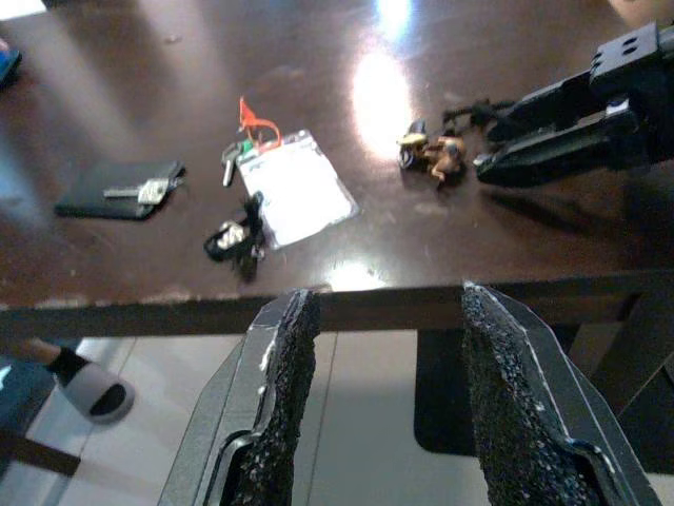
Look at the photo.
<question>Okay, how far behind point (633, 44) does point (195, 234) sit?</question>
<answer>9.2 cm</answer>
<question>What distance separates point (552, 131) from point (195, 234)?</question>
<answer>23.8 cm</answer>
<question>Compared with point (436, 292), is point (422, 100) farther from the camera? Write 1 for yes and 0 for no.</question>
<answer>1</answer>
<question>point (563, 277) further from lens than point (552, 131)
Write 1 for yes and 0 for no.</question>
<answer>0</answer>
<question>depth from camera for point (562, 246)</question>
<answer>23.3 cm</answer>
